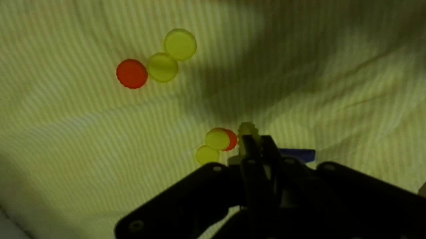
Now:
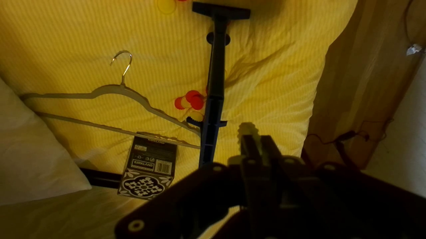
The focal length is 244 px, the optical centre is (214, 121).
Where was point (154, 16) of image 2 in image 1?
[191, 167]
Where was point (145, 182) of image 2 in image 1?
out of view
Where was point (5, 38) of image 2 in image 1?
[28, 202]
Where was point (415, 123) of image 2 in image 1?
out of view
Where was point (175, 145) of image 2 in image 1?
out of view
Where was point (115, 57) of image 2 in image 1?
hidden
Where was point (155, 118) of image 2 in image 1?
out of view
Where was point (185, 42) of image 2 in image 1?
hidden
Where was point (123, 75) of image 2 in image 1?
hidden
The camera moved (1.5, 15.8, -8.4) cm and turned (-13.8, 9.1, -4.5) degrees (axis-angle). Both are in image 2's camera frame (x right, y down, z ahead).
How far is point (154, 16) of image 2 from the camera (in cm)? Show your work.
In image 1: (191, 167)
Lens distortion: small
With the camera's turn undone = (191, 167) rotated by (13.8, -9.1, 4.5) degrees = (150, 105)
Shift in y = 105 − 16 = 89 px
Pixels from centre = 105 − 121 = -16 px
Depth = (focal length × move down − pixels from centre × move ahead) / shift = (244 × 15.8 − (-16) × (-8.4)) / 89 = (3855.2 − 134.4) / 89 = 3720.8 / 89 = 41.8 cm
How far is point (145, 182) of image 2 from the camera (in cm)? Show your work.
In image 1: out of view, so can't triangulate
Estimated depth ≈ 57.0 cm
